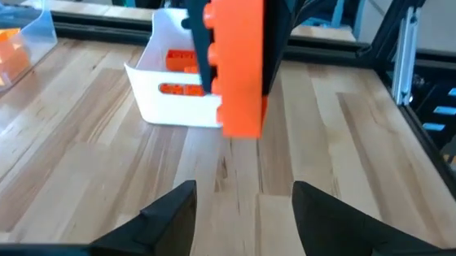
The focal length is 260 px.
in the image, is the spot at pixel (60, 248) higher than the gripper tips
no
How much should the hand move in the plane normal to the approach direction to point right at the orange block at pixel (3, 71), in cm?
left 32.3, then up 3.2
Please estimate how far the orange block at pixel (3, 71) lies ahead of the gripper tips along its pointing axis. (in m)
0.285
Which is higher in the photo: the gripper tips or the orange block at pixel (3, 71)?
the orange block at pixel (3, 71)
